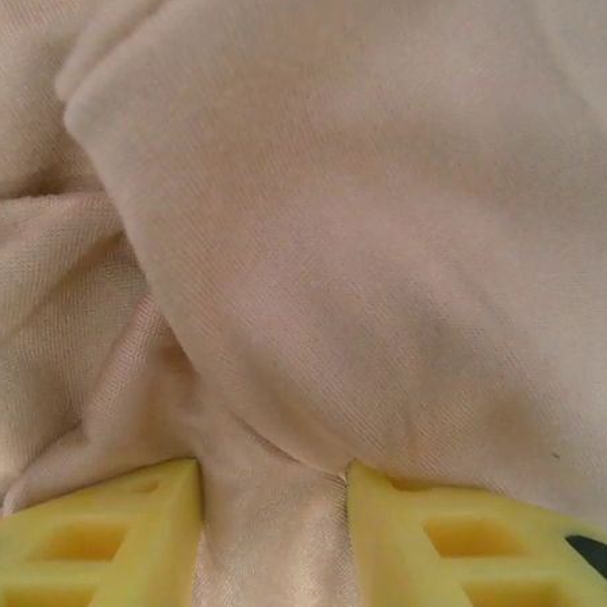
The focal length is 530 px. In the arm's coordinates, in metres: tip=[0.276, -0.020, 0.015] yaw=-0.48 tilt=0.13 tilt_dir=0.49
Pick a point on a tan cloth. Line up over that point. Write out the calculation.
Tan cloth: pixel (373, 211)
Where the gripper would land: (275, 485)
Error right in the picture ~ 0.014 m
Error up in the picture ~ 0.049 m
Picture right, in the arm's axes = (cos(yaw), sin(yaw)) = (cos(-0.48), sin(-0.48)) = (0.887, -0.462)
Picture up, in the arm's axes = (-sin(yaw), cos(yaw)) = (0.462, 0.887)
Move = error right * picture right + error up * picture up = 0.014 * (0.887, -0.462) + 0.049 * (0.462, 0.887) = (0.035, 0.037) m
Target = tip + move = (0.276, -0.020) + (0.035, 0.037) = (0.311, 0.017) m
Length of the move = sqrt(0.035**2 + 0.037**2) = 0.051 m
Lined up before the move (within 0.02 m)? 0.051 >= 0.02, so no
